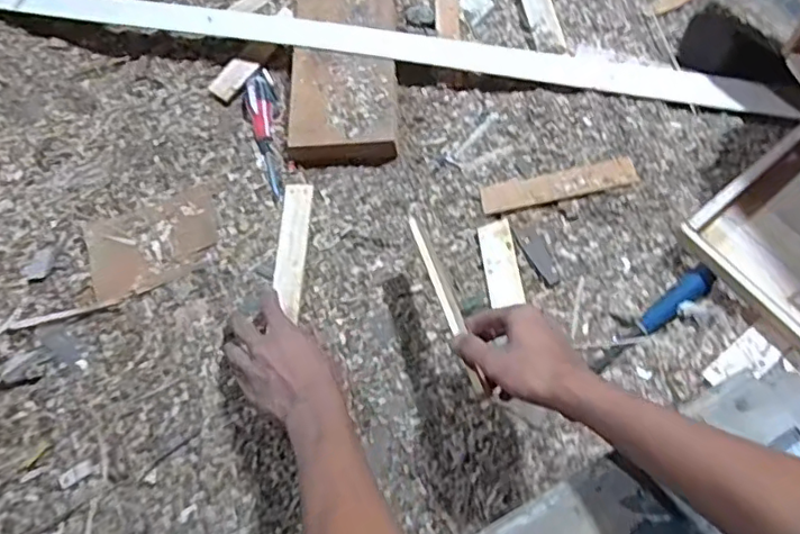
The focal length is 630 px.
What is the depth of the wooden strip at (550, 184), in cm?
70.2
